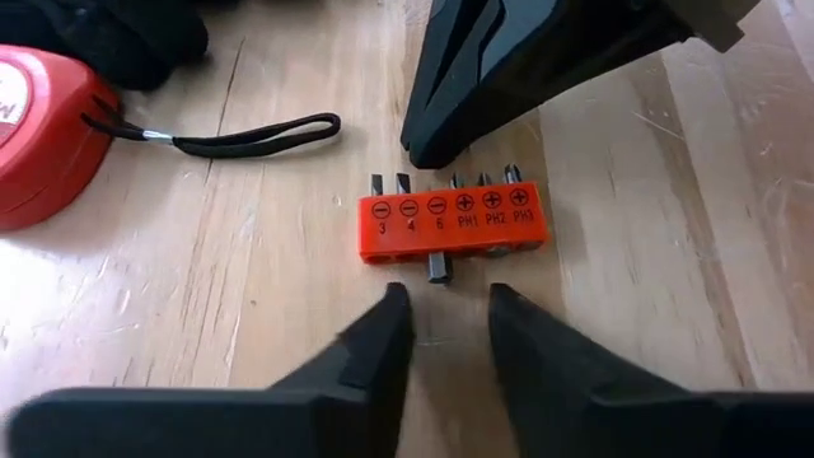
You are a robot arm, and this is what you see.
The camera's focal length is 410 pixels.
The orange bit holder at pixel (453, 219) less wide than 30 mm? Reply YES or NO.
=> YES
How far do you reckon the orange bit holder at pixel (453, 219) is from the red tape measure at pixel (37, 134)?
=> I'd say 12 cm.
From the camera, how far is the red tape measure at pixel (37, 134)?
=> It's roughly 12 cm from the lens.
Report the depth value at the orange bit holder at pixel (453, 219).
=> 11 cm from the camera.
